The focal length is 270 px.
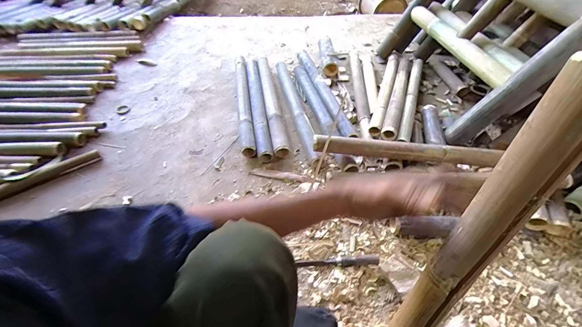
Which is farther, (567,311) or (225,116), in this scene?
(225,116)

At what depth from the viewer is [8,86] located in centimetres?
117.6

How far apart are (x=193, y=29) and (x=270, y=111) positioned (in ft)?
3.027

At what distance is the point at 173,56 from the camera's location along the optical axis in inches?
54.56

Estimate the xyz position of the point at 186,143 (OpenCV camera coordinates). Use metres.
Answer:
(-0.394, -0.075, 1.009)

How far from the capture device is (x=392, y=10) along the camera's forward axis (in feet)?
6.196

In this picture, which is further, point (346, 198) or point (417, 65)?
point (417, 65)

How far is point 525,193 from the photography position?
27.6cm

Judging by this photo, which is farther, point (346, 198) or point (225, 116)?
point (225, 116)

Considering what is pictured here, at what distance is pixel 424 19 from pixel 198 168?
108.8cm

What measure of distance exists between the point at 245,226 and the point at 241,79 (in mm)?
1031

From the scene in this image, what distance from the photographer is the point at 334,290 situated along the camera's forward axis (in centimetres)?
66.7

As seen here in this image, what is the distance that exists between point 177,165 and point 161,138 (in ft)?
0.562

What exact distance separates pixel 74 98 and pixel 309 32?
120.4 cm

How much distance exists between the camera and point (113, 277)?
0.208 meters

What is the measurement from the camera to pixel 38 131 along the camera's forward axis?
3.358 feet

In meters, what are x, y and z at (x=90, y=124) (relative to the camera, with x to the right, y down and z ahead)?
(-0.786, -0.152, 1.055)

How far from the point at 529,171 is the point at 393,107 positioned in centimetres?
71.9

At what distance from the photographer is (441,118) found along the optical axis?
3.420 ft

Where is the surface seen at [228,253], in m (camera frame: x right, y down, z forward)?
(-0.058, 0.085, 0.251)

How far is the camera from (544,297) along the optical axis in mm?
642

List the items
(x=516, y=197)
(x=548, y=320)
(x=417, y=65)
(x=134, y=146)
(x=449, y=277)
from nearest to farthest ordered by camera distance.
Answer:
(x=516, y=197)
(x=449, y=277)
(x=548, y=320)
(x=134, y=146)
(x=417, y=65)

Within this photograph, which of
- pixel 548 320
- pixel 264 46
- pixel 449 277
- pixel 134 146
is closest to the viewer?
pixel 449 277
